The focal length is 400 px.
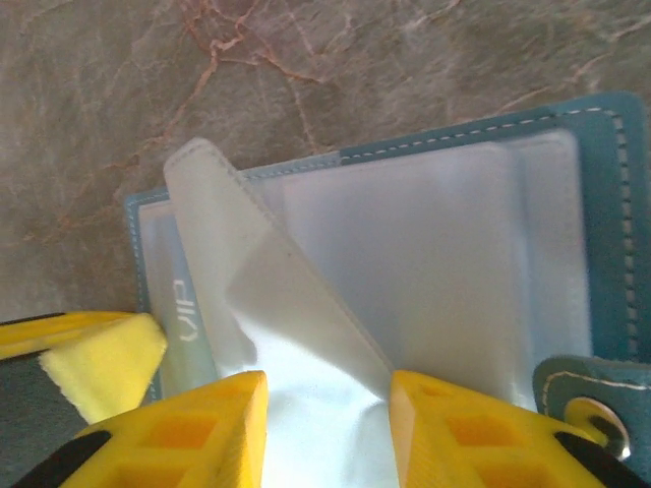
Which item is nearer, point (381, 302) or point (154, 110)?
point (381, 302)

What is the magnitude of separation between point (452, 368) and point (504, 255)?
0.090ft

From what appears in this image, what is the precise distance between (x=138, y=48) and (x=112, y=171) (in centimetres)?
5.0

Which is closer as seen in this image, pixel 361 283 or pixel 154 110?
pixel 361 283

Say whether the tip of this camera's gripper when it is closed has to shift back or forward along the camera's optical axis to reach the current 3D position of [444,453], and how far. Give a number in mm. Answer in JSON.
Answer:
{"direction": "back", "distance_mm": 34}

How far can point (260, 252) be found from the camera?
111 mm

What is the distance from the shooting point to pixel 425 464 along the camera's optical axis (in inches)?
2.54

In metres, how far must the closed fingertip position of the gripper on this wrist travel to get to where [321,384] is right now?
0.013

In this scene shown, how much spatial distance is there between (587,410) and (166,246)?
0.419 feet

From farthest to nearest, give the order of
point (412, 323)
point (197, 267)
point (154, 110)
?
1. point (154, 110)
2. point (197, 267)
3. point (412, 323)

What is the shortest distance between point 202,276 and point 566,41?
0.107 metres

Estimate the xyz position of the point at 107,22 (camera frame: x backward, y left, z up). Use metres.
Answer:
(-0.158, 0.089, 0.087)

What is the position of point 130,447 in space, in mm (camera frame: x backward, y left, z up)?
(-61, 31, -32)

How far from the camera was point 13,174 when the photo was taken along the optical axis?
0.218m

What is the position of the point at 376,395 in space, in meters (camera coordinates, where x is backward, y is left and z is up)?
(-0.099, -0.012, -0.039)

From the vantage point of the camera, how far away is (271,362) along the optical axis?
112 millimetres

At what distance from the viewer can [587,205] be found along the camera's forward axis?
0.236 ft

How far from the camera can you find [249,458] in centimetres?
7.6

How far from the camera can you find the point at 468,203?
8.1 cm

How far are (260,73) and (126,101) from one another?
0.071 metres

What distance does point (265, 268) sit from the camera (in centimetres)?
11.1

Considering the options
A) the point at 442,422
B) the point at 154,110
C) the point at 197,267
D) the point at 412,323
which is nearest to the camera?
the point at 442,422

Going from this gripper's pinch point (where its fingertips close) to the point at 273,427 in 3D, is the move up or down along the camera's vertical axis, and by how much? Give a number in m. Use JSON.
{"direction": "down", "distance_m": 0.019}

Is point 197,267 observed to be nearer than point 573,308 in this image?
No

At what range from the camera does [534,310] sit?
7.7 cm

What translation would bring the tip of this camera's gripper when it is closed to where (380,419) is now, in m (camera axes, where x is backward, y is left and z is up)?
(-0.005, -0.012, -0.009)

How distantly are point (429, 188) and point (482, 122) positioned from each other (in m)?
0.018
